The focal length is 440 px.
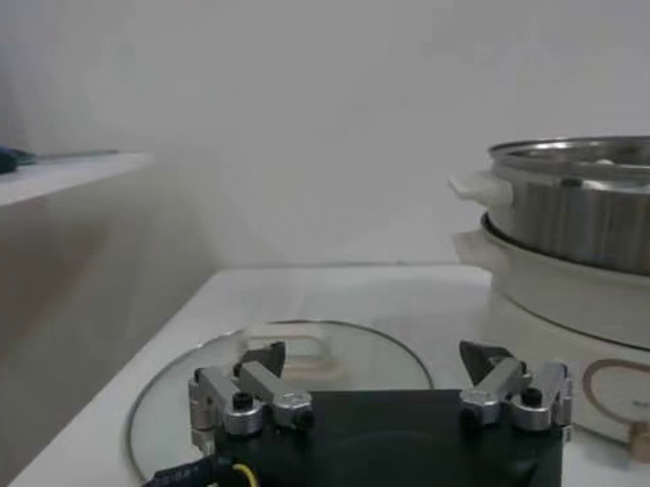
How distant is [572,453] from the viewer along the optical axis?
320 millimetres

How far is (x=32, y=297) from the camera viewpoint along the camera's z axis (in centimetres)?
82.9

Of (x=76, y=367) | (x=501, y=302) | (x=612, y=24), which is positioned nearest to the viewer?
(x=501, y=302)

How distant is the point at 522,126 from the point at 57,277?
2.781ft

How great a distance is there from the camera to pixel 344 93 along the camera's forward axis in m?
0.688

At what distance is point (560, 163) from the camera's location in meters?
0.308

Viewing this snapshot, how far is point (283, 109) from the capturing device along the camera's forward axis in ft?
2.307

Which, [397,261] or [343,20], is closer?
[343,20]

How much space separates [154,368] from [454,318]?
1.180 feet

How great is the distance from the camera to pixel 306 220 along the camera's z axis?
0.748 meters

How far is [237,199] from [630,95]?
64.6 centimetres

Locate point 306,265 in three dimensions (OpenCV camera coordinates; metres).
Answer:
(-0.031, 0.038, 0.768)

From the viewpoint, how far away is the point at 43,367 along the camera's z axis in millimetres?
868

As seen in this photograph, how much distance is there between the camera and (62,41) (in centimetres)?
70.8

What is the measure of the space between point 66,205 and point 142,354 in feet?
1.323

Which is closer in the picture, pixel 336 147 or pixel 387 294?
pixel 387 294

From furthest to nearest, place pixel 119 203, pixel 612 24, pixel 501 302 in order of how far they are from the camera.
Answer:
pixel 119 203
pixel 612 24
pixel 501 302

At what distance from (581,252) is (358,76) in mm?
481

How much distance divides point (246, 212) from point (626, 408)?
598 millimetres

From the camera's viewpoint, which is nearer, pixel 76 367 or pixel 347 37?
pixel 347 37

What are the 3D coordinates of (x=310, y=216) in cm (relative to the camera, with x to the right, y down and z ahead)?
(-2.4, -4.6, 74.5)

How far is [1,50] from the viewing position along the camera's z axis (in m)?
0.720

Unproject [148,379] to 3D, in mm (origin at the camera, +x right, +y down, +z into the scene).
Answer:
(-184, 142, 464)
